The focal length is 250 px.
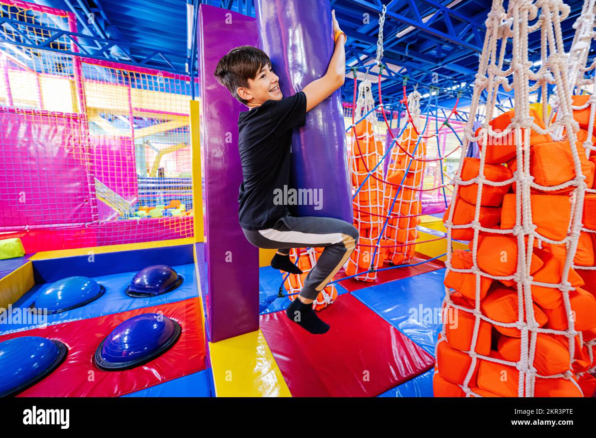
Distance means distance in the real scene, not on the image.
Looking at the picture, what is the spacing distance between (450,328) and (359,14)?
5528 millimetres

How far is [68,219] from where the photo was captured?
163 inches

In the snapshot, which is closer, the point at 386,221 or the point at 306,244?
the point at 306,244

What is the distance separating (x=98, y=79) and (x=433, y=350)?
32.1ft

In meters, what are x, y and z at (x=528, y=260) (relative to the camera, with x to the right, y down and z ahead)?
(0.92, 0.17, 1.01)

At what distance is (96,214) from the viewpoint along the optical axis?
14.6ft

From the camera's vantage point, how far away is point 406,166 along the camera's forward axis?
3383mm

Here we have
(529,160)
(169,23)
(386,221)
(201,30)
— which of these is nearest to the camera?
(529,160)

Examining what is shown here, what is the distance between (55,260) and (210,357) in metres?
2.86

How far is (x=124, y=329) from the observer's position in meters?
1.95

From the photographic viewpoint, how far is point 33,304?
2.57 metres

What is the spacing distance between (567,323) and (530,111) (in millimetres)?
1023

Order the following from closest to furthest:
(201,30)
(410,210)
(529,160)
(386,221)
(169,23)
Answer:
(529,160) < (201,30) < (386,221) < (410,210) < (169,23)

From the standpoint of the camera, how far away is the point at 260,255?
3621 mm

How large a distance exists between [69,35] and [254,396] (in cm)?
612

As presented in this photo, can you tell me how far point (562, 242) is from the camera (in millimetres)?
1009

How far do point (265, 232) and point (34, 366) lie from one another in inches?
76.3

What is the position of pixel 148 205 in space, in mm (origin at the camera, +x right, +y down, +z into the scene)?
(-4767, -417, 8109)

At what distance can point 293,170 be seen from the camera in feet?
3.67

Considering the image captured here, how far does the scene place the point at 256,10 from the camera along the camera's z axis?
1152mm

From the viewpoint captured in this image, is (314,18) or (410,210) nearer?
(314,18)

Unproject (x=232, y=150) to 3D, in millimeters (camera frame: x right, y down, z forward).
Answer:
(-411, -426, 1587)
